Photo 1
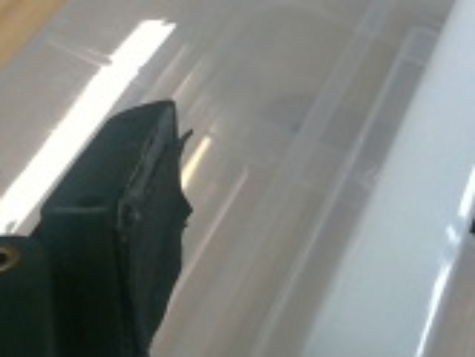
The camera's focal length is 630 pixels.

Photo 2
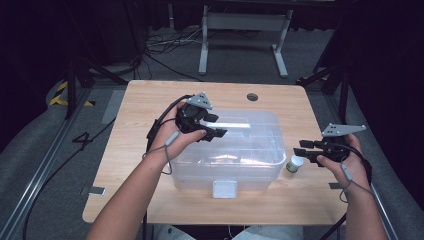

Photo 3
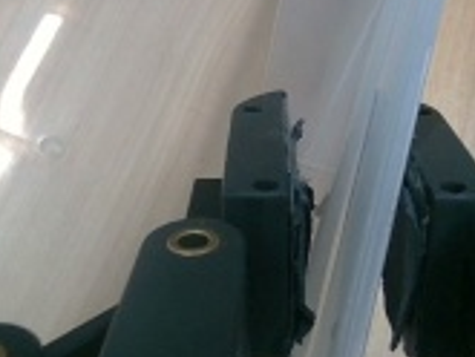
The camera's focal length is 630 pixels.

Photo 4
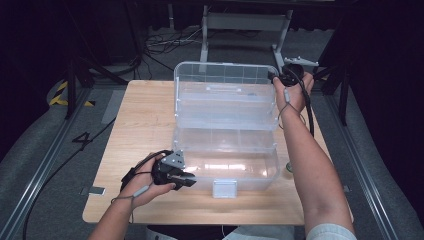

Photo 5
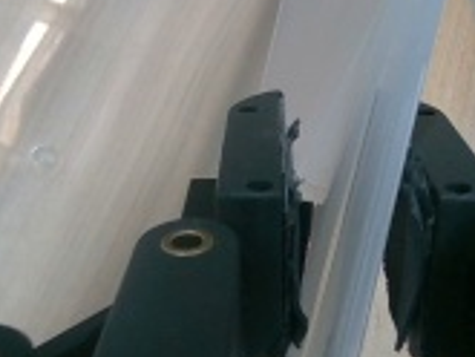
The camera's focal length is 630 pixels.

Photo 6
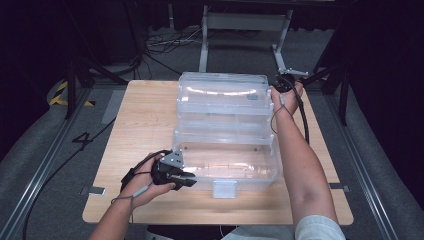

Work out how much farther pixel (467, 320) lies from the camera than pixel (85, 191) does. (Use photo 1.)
20.1cm
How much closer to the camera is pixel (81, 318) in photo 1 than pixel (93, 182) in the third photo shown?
9.4cm
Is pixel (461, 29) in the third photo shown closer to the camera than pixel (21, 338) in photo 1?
no
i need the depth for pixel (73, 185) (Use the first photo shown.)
8.4cm
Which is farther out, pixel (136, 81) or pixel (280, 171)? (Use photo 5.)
pixel (136, 81)
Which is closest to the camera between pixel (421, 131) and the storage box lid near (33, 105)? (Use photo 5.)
pixel (421, 131)
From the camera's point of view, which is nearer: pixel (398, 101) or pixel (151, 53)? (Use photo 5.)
pixel (398, 101)
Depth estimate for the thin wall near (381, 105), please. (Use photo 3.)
8.8cm
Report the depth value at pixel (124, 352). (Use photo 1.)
8.4cm
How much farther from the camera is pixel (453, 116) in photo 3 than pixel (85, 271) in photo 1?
11.0cm
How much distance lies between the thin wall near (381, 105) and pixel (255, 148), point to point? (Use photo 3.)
2.0cm
